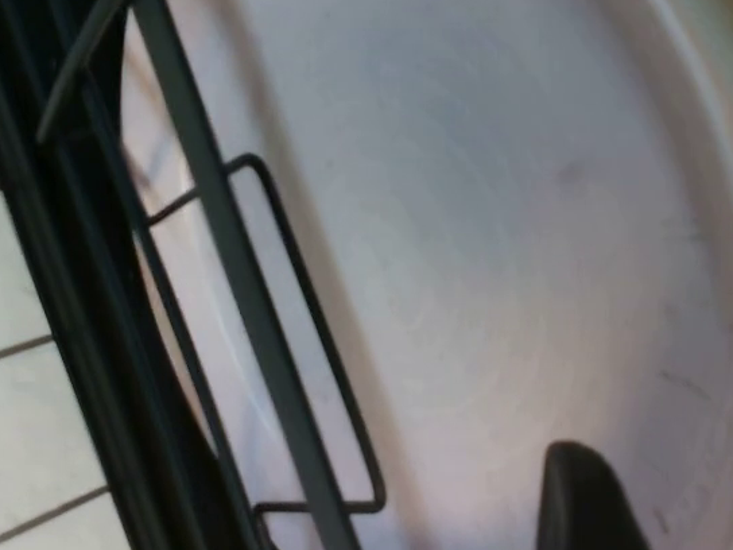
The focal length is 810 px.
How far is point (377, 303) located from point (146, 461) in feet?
0.329

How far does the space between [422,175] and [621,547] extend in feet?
0.377

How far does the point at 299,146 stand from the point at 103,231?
0.253 ft

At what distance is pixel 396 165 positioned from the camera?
19.3 centimetres

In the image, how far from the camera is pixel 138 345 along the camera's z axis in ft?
0.822

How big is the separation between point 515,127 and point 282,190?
77mm

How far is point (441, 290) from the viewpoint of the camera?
0.191 meters

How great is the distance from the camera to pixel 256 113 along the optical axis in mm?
220

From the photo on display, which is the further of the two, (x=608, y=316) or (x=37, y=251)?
(x=37, y=251)

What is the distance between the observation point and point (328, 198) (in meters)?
0.211

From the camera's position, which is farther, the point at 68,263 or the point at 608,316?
the point at 68,263

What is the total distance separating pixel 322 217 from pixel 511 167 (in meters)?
0.061

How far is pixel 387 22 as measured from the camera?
0.600ft

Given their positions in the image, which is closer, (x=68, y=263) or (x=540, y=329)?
(x=540, y=329)

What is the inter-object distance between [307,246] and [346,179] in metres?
0.024

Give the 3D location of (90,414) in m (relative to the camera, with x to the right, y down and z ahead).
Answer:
(-0.086, 0.044, 0.254)

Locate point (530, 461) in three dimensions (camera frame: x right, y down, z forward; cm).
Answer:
(3.6, 4.1, 18.1)

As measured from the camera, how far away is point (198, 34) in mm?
221

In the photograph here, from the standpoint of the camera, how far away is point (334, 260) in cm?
21.3

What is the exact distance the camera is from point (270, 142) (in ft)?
0.721

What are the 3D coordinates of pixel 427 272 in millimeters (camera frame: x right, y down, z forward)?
(15, 0, 193)
